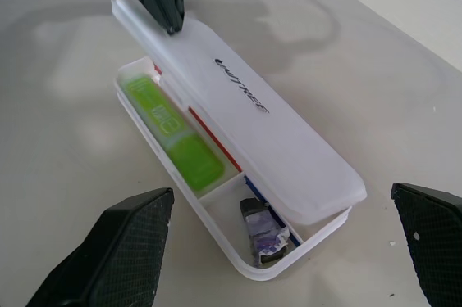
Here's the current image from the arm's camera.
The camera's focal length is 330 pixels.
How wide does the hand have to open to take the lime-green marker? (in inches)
roughly 1.0 in
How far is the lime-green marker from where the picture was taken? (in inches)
roughly 8.9 in
